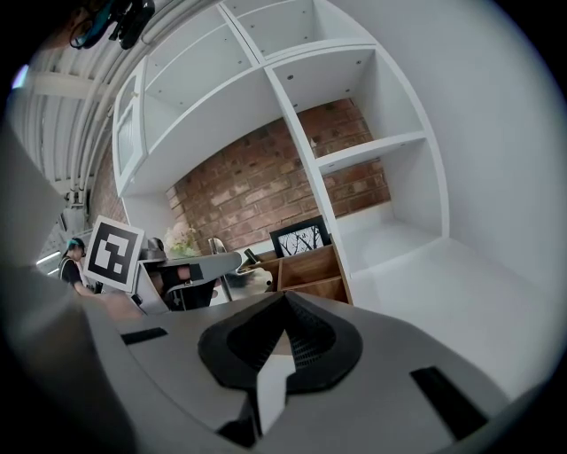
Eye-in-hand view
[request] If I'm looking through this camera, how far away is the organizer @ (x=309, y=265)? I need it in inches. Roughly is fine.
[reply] 9 inches
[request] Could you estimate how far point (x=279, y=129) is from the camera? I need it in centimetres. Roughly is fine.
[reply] 49 centimetres
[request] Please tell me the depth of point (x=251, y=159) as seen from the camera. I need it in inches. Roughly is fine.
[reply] 21 inches
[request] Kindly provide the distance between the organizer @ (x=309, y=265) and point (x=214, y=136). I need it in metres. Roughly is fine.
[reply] 0.49 metres
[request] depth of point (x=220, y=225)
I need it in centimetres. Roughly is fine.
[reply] 65 centimetres
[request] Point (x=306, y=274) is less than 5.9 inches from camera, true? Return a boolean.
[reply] false
